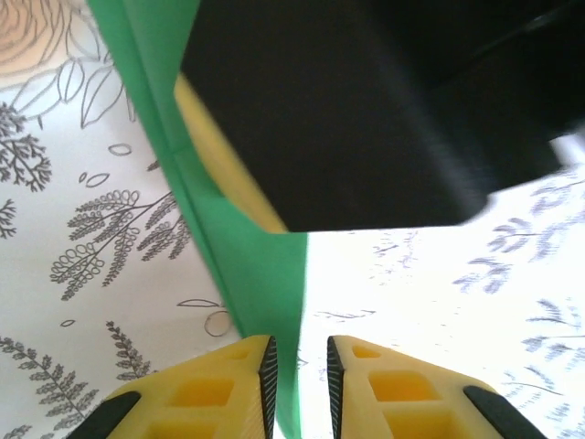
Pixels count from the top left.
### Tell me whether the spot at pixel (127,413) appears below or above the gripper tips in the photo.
below

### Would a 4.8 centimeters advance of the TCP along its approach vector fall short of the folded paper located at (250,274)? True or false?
false

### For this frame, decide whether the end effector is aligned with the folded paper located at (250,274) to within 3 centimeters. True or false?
true

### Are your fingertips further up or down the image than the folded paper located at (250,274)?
down

